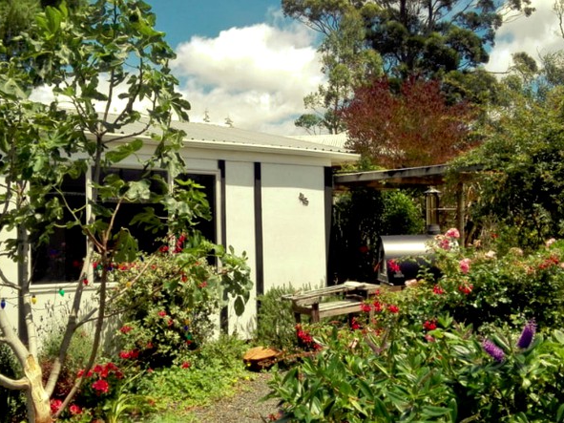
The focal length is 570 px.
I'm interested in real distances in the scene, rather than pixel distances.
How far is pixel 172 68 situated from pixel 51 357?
392 cm

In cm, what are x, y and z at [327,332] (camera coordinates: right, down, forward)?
(48, 128, 605)

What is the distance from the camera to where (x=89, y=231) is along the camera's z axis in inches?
121

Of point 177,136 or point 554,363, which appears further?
point 177,136

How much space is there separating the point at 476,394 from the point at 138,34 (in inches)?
99.7

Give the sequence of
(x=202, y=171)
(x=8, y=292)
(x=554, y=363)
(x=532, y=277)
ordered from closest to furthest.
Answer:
(x=554, y=363) → (x=532, y=277) → (x=8, y=292) → (x=202, y=171)

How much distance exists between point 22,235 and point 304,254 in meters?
5.95

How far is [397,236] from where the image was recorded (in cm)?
1043

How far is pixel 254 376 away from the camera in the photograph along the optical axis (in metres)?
6.78

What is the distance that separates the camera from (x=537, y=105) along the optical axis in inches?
320

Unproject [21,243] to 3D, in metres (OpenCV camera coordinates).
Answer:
(-1.58, 0.20, 3.48)

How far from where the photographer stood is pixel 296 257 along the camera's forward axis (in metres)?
8.92

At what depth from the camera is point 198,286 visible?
351 cm

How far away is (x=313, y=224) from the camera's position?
921 cm

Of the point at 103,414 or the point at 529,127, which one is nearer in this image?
the point at 103,414

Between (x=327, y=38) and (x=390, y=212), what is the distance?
60.8ft

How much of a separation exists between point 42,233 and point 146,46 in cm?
127

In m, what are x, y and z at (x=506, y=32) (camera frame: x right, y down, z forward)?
(12.12, -9.64, 31.04)

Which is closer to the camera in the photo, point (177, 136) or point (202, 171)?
point (177, 136)

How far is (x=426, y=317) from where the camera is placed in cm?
494

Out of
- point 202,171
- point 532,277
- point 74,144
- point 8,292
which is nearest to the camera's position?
point 74,144

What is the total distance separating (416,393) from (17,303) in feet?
18.1

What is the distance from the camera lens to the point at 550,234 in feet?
24.8
